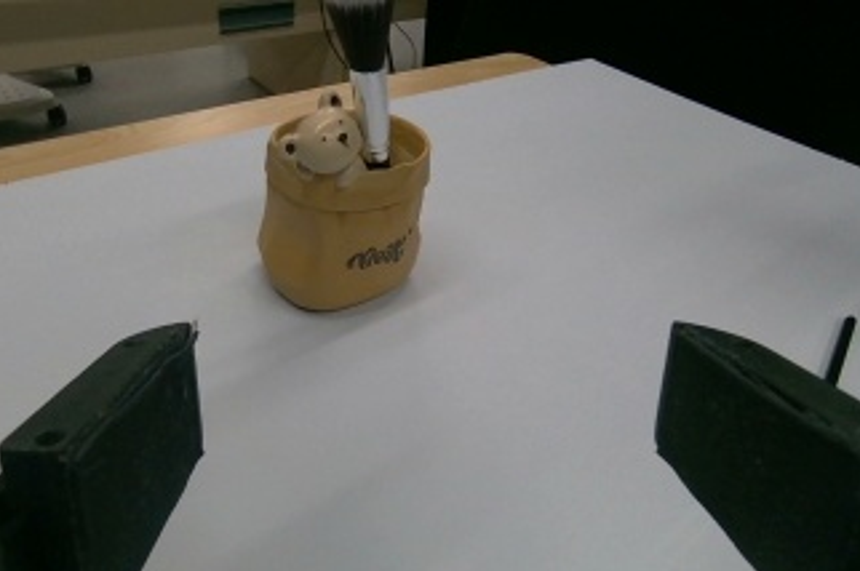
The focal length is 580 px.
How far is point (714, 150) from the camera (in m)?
0.493
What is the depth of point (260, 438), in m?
0.238
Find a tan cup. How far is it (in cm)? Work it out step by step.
Position in the image: (337, 233)
Endpoints: (265, 212), (417, 212)
Size in pixels = 417 - 265 = 152 px
Actual size ≈ 7.4 cm
Depth = focal length × actual size / size in pixels = 580 × 7.4 / 152 = 28.2 cm
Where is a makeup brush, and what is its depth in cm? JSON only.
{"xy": [353, 33], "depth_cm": 20.2}
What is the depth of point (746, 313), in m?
0.327
